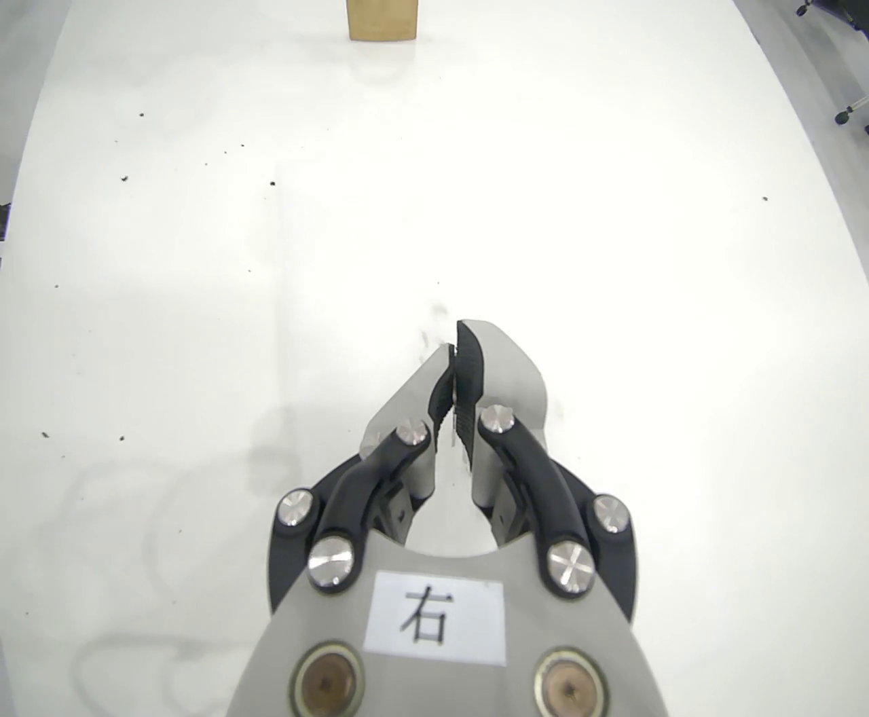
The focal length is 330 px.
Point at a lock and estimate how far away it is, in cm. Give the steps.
Location: (380, 20)
Edges: (347, 21), (417, 21)
Size in the image = 417 − 347 = 70 px
Real size ≈ 4.4 cm
Distance = focal length × real size / size in the image = 330 × 4.4 / 70 = 20.7 cm
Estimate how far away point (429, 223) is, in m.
0.179
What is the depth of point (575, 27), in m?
0.233
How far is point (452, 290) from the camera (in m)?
0.171
